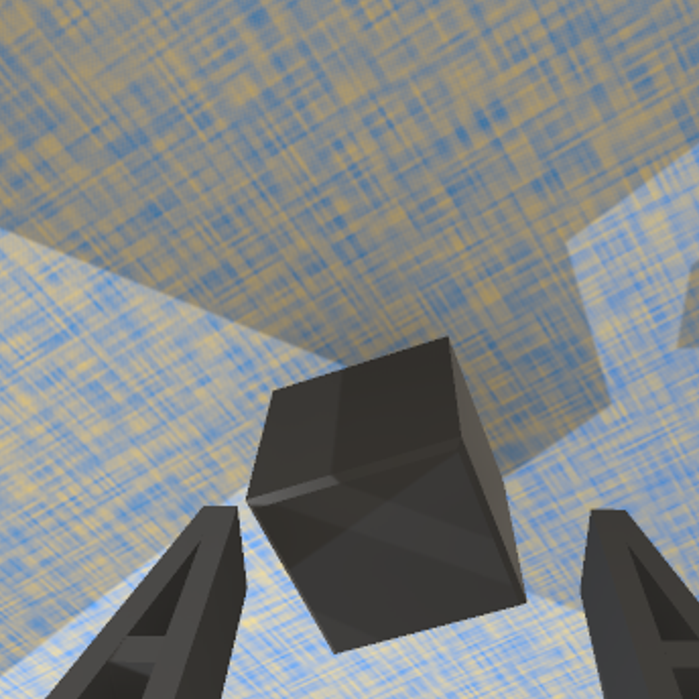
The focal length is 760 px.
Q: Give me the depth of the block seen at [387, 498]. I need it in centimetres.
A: around 11.0 cm
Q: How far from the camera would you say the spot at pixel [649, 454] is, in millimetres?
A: around 141 mm
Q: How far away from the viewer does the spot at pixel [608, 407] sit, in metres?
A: around 0.137 m
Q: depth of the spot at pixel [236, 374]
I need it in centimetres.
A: around 13.7 cm
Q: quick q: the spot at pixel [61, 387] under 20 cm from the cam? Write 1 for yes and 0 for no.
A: 1
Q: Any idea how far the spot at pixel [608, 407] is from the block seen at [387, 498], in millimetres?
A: around 50 mm
